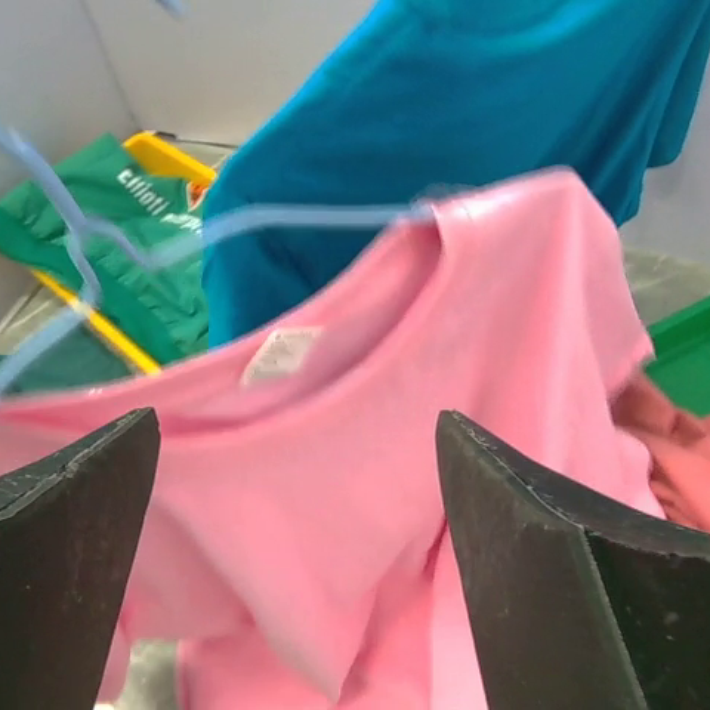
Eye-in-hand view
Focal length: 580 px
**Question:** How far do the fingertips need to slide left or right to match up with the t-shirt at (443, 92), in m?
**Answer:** 0.071 m right

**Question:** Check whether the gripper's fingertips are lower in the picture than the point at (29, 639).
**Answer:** no

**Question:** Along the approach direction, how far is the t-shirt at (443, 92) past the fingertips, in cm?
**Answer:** 22.0 cm

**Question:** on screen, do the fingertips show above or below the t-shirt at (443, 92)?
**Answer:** below

